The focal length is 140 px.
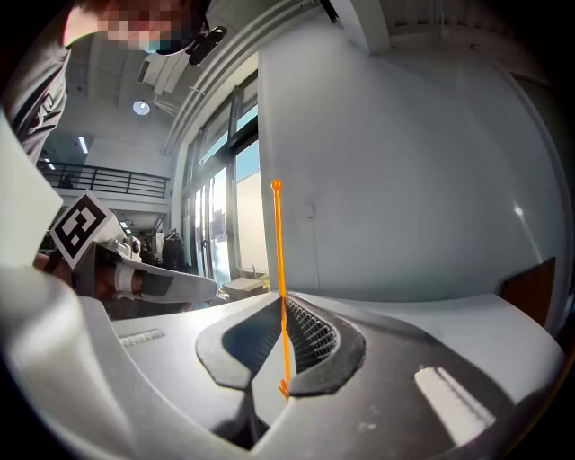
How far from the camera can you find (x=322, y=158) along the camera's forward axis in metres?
0.773

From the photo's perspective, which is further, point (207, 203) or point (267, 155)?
point (207, 203)

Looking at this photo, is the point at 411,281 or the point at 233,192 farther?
the point at 233,192

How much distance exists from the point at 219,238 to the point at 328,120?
6.538 ft

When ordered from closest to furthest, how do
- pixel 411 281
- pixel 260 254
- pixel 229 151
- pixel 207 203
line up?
1. pixel 411 281
2. pixel 260 254
3. pixel 229 151
4. pixel 207 203

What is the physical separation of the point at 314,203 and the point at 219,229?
1686mm

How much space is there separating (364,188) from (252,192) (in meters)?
1.285

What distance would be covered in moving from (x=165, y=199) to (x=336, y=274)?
5214mm

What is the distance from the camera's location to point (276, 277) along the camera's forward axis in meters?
0.941

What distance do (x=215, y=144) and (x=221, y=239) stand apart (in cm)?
210.6

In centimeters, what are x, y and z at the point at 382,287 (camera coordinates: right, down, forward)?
(47.3, 29.1, 57.3)

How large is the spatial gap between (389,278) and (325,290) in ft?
1.172

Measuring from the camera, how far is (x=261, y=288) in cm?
91.0

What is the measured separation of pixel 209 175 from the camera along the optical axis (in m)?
2.222

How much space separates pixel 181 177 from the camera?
3243mm

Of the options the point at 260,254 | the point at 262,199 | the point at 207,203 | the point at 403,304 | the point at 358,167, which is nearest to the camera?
the point at 403,304

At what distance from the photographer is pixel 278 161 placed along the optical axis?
3.190 ft

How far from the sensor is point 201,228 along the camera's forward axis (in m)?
2.271

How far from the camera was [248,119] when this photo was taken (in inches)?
69.02

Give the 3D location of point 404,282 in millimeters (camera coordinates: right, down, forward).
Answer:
(562, 257, 511)

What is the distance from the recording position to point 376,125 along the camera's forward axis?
1.880 ft

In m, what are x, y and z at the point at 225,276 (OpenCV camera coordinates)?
(-0.921, 0.701, 1.865)
